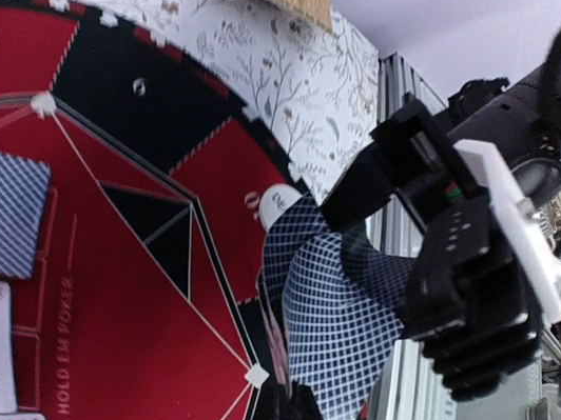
Of the surface at column 440, row 303 and the surface at column 142, row 358, the camera is closer to the surface at column 440, row 303.
Comparing the surface at column 224, row 5 and the surface at column 46, row 419, the more distant object is the surface at column 224, row 5.
The distance from the camera to the surface at column 116, row 260 comes out to 17.2 centimetres.
The surface at column 105, row 293 is at a depth of 16.2 centimetres.
Measured point to point, the surface at column 142, row 358 and the surface at column 440, row 303 are 15.0 centimetres apart.
The surface at column 219, row 39 appears at a camera distance of 28.7 centimetres.
